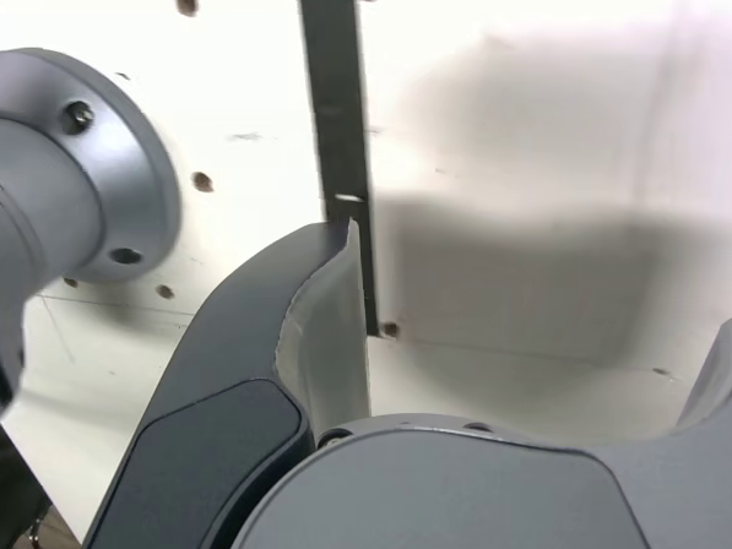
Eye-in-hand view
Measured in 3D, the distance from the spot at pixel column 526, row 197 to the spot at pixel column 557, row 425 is 4.6 in.
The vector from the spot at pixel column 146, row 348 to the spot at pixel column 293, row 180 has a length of 5.8 in.
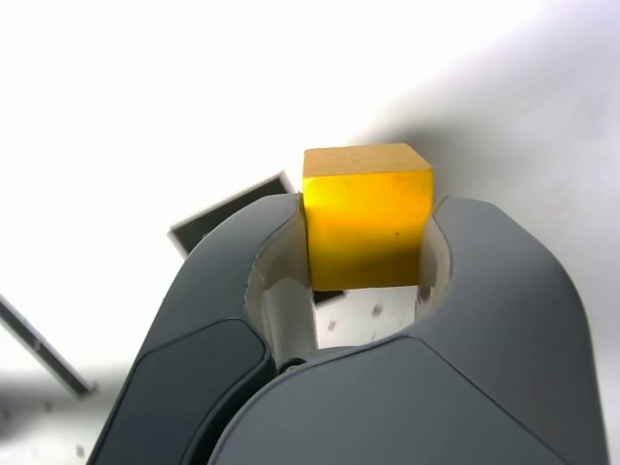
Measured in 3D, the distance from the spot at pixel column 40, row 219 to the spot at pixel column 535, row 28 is 13.9 in.
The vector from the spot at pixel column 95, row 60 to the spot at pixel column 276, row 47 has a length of 4.5 in.
